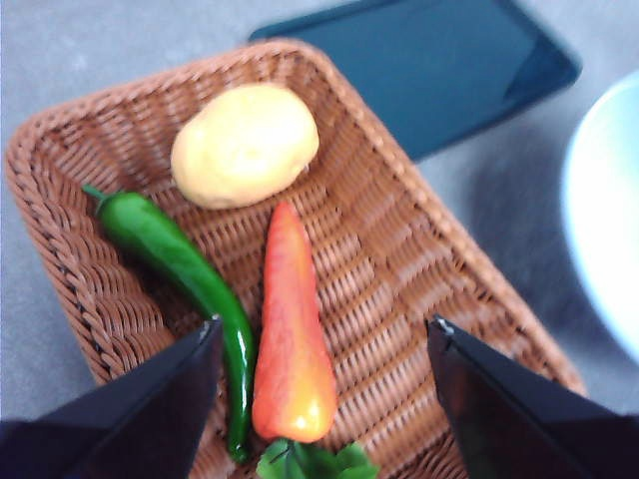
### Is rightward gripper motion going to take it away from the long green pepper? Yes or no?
yes

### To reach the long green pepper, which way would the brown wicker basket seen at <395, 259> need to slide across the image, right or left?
left

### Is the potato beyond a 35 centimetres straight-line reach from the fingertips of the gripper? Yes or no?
no

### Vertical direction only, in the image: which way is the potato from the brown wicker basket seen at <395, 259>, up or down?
up

